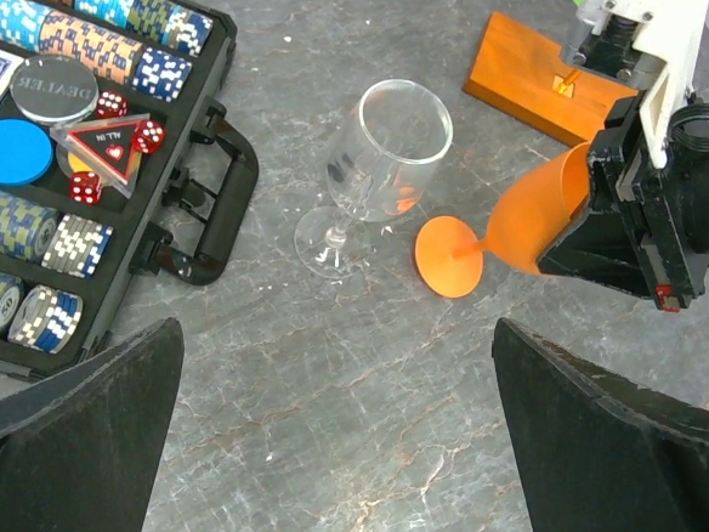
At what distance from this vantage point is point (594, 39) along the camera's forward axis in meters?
0.21

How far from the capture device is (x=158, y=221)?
396 millimetres

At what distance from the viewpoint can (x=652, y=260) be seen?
26.1cm

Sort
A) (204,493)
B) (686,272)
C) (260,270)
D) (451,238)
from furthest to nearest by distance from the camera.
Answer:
(451,238) → (260,270) → (204,493) → (686,272)

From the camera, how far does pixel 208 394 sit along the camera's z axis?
38.8 cm

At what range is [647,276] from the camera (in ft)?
0.89

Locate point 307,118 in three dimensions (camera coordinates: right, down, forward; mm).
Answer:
(-45, -141, 502)

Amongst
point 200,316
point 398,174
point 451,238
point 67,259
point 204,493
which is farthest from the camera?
point 451,238

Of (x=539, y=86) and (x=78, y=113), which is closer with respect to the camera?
(x=78, y=113)

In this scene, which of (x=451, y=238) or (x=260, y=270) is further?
(x=451, y=238)

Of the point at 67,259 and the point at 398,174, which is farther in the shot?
the point at 67,259

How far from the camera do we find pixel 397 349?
44.3 cm

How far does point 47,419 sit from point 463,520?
393 millimetres

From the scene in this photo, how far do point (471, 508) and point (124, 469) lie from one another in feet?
1.20

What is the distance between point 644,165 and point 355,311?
0.26 meters

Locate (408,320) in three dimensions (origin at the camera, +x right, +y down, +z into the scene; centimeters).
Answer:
(4.6, 4.7, 45.6)

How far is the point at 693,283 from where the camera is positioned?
0.837 ft

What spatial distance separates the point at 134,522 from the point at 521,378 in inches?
3.69

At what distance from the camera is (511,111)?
0.57 m

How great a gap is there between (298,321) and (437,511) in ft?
0.60

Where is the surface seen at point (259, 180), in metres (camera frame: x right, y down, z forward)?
(-0.085, -0.076, 0.464)

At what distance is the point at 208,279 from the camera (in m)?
0.40

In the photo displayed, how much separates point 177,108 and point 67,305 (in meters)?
0.17
